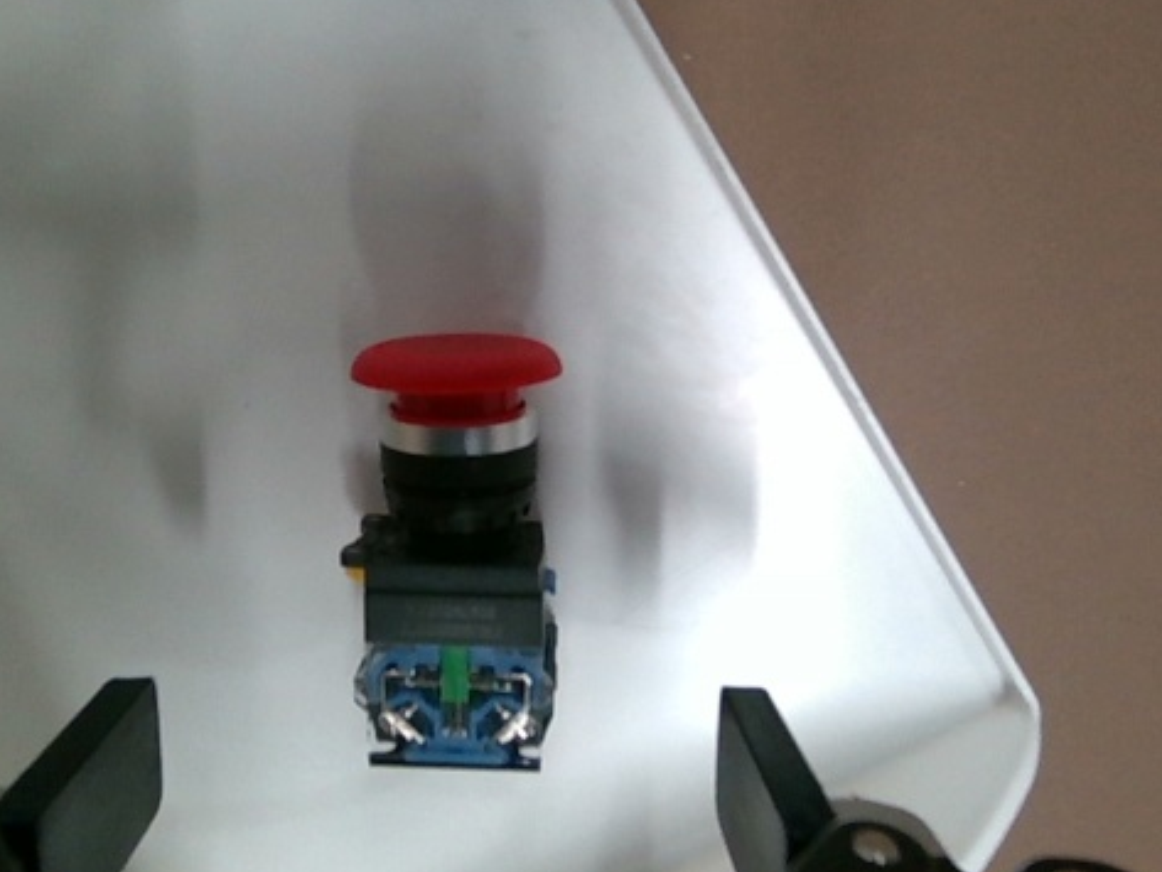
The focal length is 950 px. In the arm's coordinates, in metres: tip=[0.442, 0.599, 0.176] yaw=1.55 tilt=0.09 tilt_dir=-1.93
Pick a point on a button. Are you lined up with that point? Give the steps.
Button: pixel (455, 556)
Going straight down, the gripper lands at: (455, 683)
Offset right in the image ≈ 0.001 m
Offset up in the image ≈ 0.024 m
Image right, in the arm's axes = (cos(yaw), sin(yaw)) = (cos(1.55), sin(1.55)) = (0.021, 1.000)
Image up, in the arm's axes = (-sin(yaw), cos(yaw)) = (-1.000, 0.021)
Move = offset right × image right + offset up × image up = 0.001 × (0.021, 1.000) + 0.024 × (-1.000, 0.021) = (-0.024, 0.002) m
Target = tip + move = (0.442, 0.599) + (-0.024, 0.002) = (0.418, 0.601) m
Distance to move = √((-0.024)² + 0.002²) = 0.024 m
Lined up (within 0.02 m)? 0.024 ≥ 0.02, so no
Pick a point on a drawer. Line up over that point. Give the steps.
Drawer: pixel (13, 261)
Going straight down, the gripper lands at: (455, 683)
Offset right in the image ≈ -0.098 m
Offset up in the image ≈ 0.079 m
Image right, in the arm's axes = (cos(yaw), sin(yaw)) = (cos(1.55), sin(1.55)) = (0.021, 1.000)
Image up, in the arm's axes = (-sin(yaw), cos(yaw)) = (-1.000, 0.021)
Move = offset right × image right + offset up × image up = -0.098 × (0.021, 1.000) + 0.079 × (-1.000, 0.021) = (-0.081, -0.096) m
Target = tip + move = (0.442, 0.599) + (-0.081, -0.096) = (0.361, 0.503) m
Distance to move = √((-0.081)² + (-0.096)²) = 0.126 m
Lined up to begin with (within 0.02 m)? 0.126 ≥ 0.02, so no
